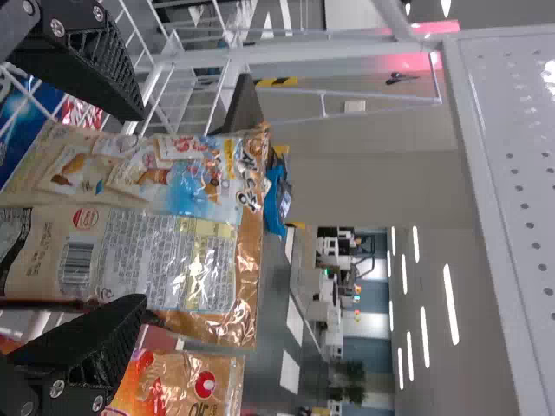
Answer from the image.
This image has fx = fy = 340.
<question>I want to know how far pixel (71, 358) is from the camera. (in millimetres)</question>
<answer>Roughly 105 millimetres</answer>
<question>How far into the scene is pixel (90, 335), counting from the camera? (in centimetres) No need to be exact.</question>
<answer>Roughly 12 centimetres</answer>
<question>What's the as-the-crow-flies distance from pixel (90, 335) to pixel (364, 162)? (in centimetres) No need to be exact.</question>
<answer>Roughly 183 centimetres</answer>
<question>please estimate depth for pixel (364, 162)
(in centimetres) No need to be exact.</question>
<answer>Roughly 185 centimetres</answer>
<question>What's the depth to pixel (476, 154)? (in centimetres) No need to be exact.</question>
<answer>Roughly 28 centimetres</answer>
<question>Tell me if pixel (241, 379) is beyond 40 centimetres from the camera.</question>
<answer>No</answer>
